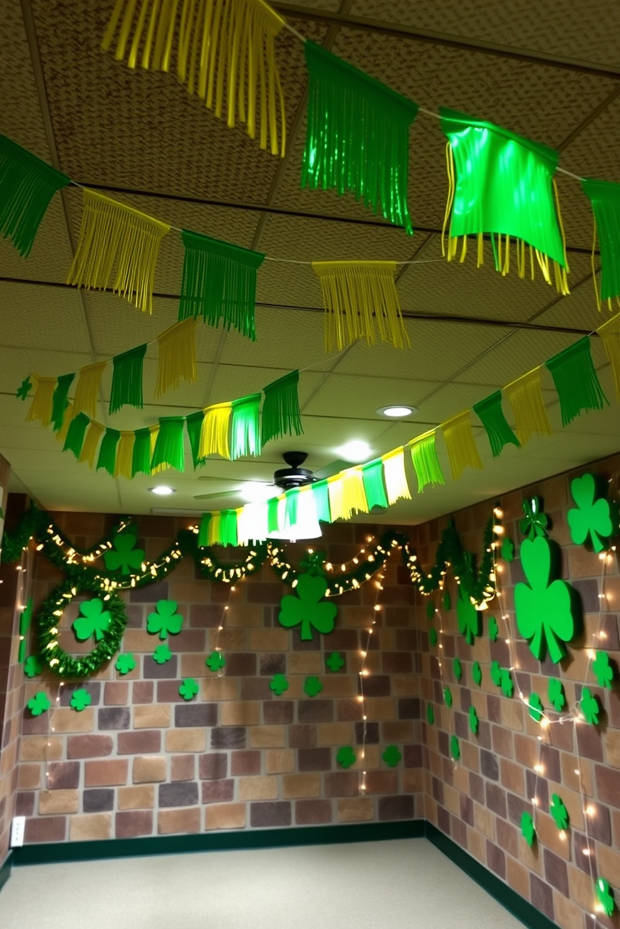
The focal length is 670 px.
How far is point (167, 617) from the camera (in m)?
4.430
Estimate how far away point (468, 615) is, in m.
3.969
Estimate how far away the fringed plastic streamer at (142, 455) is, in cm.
195.5
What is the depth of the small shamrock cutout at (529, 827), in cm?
324.0
